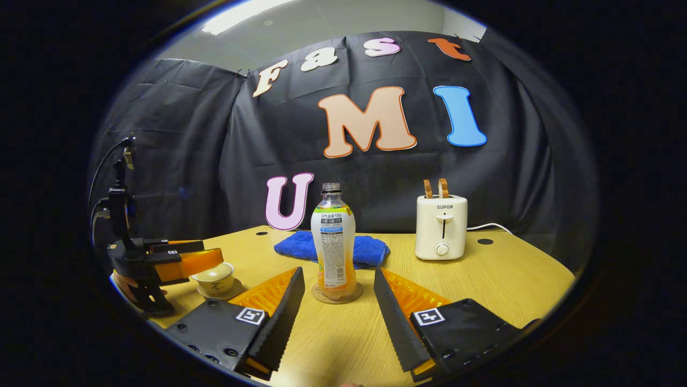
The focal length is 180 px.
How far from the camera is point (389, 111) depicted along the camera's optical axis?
58.2 centimetres

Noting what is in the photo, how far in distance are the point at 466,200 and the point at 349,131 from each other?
0.521 meters

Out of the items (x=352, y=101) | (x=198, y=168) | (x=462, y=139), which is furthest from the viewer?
(x=198, y=168)

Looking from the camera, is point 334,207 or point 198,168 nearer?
point 334,207

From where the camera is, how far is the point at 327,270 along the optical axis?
23.4 centimetres

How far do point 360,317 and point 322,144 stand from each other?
2.386ft

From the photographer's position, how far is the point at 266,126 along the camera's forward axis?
0.879 m

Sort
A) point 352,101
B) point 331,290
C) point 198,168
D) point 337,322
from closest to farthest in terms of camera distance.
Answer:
point 337,322
point 331,290
point 352,101
point 198,168

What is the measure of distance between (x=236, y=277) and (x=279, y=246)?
0.189 meters

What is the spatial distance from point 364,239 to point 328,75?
878 millimetres

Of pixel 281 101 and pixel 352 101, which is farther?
pixel 281 101

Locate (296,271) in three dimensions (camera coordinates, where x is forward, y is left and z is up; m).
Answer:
(0.130, 0.041, -0.072)

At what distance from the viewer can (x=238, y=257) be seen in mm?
426

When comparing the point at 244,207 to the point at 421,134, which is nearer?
the point at 421,134

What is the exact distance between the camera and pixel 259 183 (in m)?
0.927

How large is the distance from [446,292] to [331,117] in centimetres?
76.6

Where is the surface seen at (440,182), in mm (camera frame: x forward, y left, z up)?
(437, -283, 50)

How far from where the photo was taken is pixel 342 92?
644mm

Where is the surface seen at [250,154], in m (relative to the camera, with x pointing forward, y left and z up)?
(0.933, 0.590, 0.309)

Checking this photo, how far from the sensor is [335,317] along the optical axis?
0.658 feet

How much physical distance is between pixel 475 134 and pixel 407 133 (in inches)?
11.46

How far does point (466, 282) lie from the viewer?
23.2 centimetres

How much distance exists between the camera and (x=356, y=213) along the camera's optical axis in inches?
28.80
